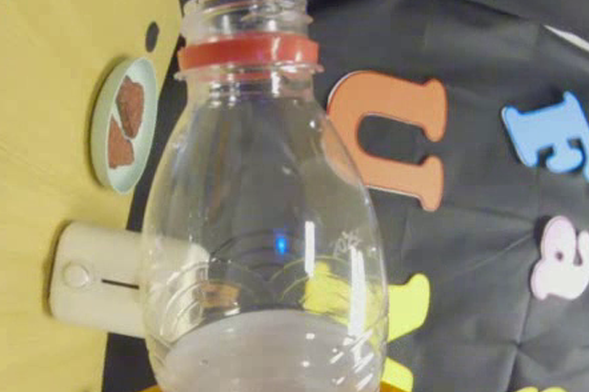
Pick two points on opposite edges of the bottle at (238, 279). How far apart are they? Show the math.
True size ≈ 5.9 cm
Edges: (140, 290), (382, 265)
Size in the image = √((382 − 140)² + (290 − 265)²) = 243 px
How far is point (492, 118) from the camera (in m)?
1.046
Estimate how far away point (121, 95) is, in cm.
60.4
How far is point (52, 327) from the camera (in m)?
0.498
